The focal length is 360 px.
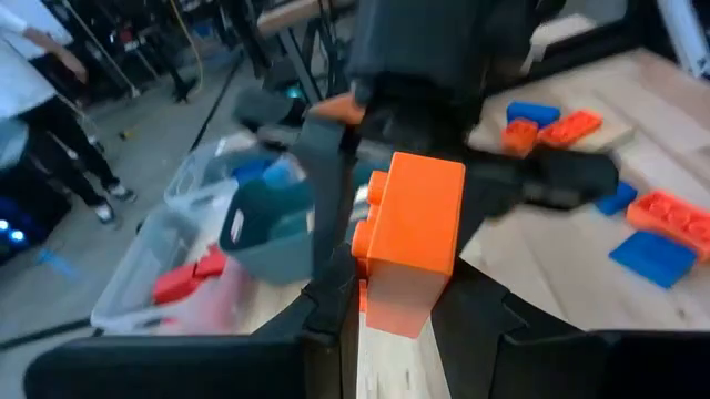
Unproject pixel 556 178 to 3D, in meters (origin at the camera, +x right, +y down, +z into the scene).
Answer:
(0.084, -0.010, 0.153)

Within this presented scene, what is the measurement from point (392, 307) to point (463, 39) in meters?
0.092

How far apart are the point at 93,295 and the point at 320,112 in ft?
8.213

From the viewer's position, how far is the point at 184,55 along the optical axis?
4409 mm

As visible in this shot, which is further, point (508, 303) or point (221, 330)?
point (221, 330)

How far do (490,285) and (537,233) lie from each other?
12.75 inches

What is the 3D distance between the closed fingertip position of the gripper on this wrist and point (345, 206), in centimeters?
7.8

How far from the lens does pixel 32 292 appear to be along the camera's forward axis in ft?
7.686

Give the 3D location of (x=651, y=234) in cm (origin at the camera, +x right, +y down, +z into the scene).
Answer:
(24.8, 2.6, 30.1)

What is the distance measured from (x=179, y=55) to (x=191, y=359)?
519.2 cm

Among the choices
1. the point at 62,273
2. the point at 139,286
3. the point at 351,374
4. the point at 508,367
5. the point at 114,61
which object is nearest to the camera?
the point at 508,367

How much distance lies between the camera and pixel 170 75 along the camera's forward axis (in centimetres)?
451.9

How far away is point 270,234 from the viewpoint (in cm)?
49.4

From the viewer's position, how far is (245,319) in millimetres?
412

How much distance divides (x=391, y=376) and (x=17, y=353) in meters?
2.566

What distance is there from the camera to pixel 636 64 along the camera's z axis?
0.506m

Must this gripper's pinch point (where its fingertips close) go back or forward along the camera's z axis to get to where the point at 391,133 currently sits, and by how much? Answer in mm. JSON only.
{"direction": "forward", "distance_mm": 63}

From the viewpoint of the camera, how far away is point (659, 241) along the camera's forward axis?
0.294 metres

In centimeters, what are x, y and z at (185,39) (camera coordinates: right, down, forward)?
(-204.6, -194.3, 421.9)

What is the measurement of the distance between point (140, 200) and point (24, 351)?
1.193 m

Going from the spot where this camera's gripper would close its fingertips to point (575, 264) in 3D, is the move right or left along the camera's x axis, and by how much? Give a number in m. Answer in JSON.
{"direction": "right", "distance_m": 0.188}

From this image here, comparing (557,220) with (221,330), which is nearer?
(557,220)

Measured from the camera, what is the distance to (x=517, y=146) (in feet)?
1.489

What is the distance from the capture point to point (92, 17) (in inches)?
154.90

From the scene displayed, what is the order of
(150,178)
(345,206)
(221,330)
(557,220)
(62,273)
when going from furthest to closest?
(150,178)
(62,273)
(221,330)
(557,220)
(345,206)

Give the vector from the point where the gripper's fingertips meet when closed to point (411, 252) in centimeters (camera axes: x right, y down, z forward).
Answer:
(0.2, -0.8, -2.8)

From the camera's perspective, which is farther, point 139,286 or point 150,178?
point 150,178
